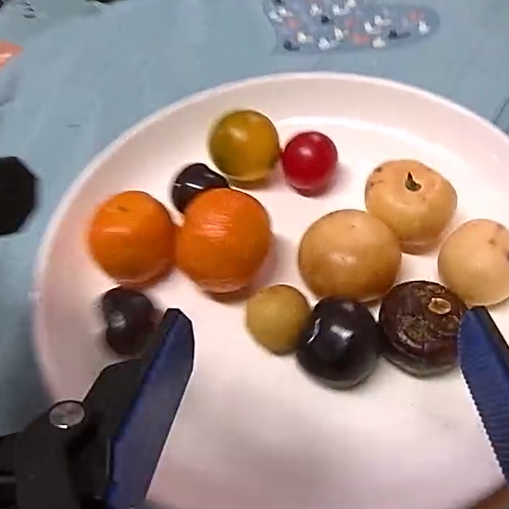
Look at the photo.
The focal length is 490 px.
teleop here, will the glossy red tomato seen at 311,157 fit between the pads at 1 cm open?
No
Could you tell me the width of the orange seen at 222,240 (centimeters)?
4.0
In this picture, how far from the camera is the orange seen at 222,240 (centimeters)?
19.9
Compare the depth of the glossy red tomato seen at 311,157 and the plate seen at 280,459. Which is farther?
glossy red tomato
